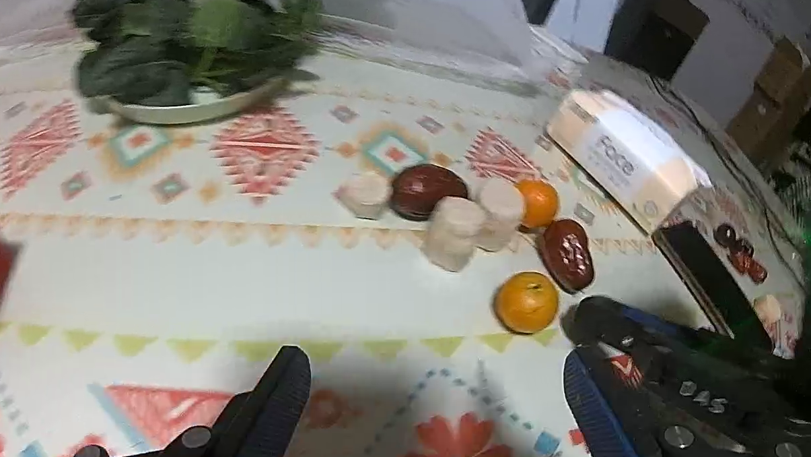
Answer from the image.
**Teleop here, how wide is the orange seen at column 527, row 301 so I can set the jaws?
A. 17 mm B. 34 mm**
B.

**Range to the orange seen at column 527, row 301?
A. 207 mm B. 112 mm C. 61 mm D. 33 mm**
A.

